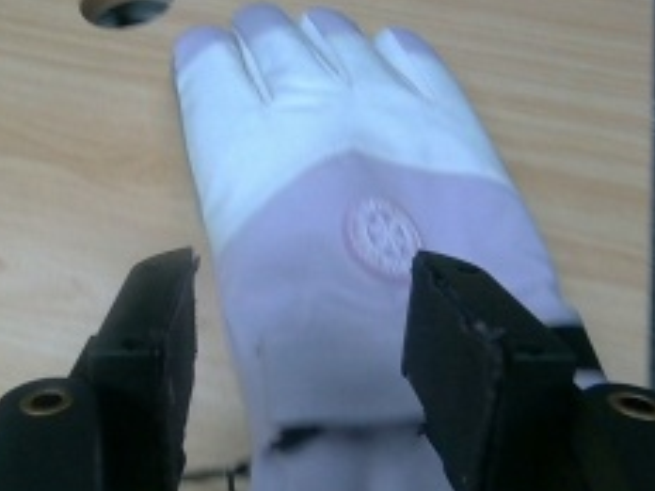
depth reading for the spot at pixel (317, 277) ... 18.1 centimetres.
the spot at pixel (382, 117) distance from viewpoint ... 21.7 centimetres.
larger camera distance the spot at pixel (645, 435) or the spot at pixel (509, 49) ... The spot at pixel (509, 49).
